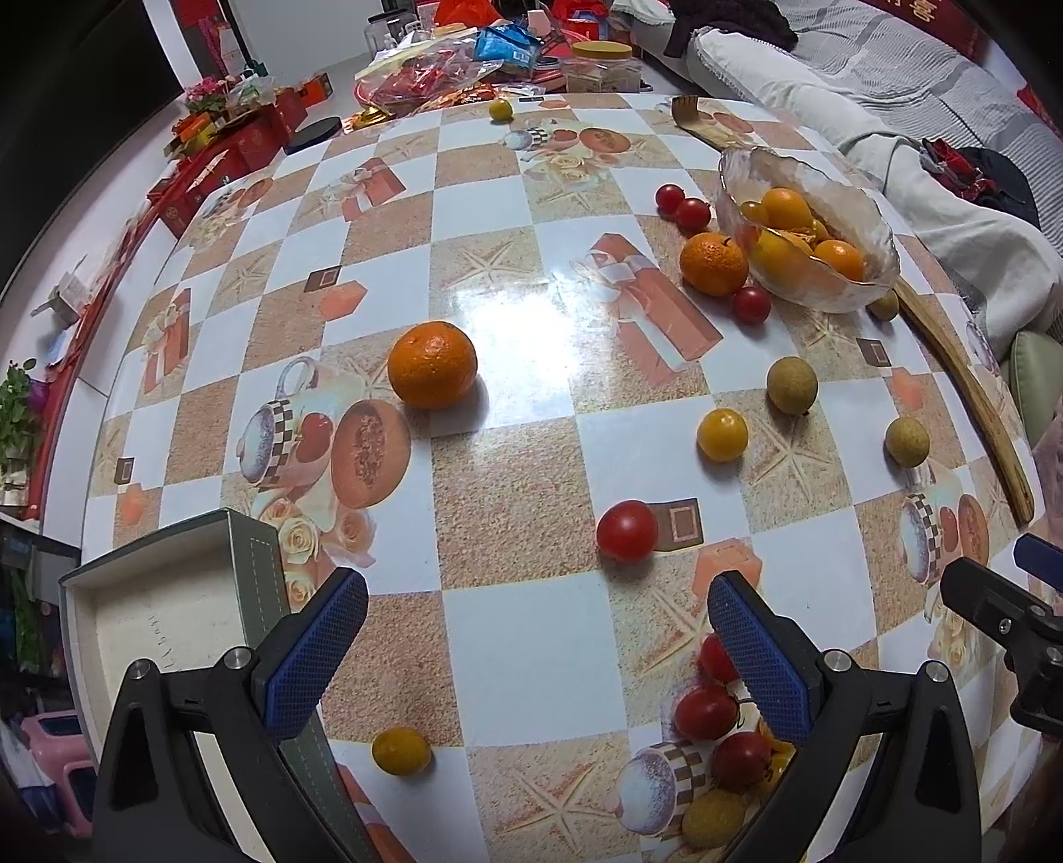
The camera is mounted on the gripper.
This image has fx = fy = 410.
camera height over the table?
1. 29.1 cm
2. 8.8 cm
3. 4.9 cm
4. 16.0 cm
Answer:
4. 16.0 cm
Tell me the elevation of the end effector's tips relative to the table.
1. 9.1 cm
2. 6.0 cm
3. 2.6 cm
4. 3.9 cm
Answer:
3. 2.6 cm
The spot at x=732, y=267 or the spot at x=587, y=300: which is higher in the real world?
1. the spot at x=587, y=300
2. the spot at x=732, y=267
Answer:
2. the spot at x=732, y=267
